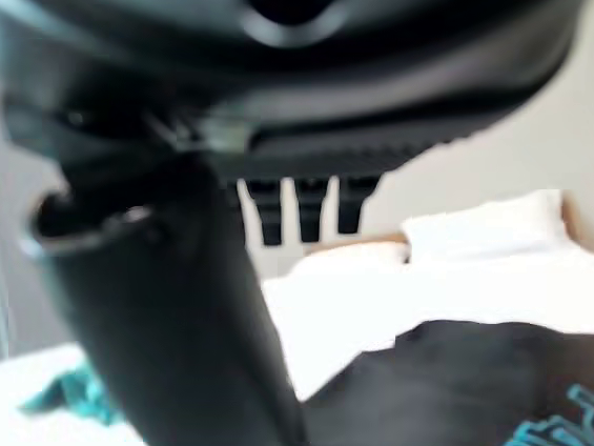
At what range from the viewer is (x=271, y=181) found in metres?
0.113

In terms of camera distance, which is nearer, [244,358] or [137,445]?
[244,358]

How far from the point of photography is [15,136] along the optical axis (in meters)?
0.051

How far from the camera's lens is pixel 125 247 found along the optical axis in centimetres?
4.9

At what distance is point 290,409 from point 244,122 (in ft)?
0.224

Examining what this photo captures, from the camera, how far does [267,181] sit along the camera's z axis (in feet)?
0.374

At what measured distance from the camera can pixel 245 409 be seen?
66mm

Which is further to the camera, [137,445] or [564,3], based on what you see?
[137,445]

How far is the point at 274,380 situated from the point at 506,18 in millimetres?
79

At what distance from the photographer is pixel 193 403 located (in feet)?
0.199

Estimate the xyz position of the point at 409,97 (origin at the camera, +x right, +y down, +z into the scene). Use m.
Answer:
(0.019, -0.021, 0.053)

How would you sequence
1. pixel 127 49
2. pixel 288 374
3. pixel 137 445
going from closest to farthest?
pixel 127 49 < pixel 288 374 < pixel 137 445

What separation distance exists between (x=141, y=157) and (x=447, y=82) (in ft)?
0.168

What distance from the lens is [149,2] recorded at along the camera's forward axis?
0.043m

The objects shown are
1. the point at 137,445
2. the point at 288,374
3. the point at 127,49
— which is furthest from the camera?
the point at 137,445

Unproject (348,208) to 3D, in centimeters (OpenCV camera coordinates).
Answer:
(2.3, -0.6, 14.2)

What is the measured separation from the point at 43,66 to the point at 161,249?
0.029 m

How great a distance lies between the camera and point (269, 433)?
0.072 meters

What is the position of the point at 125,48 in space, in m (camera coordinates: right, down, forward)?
(-0.023, -0.023, 0.044)

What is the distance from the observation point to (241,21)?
4.5 cm

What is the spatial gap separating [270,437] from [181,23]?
0.271 feet

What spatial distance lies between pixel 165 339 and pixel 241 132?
0.038 meters

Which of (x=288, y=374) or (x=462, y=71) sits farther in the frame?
(x=288, y=374)
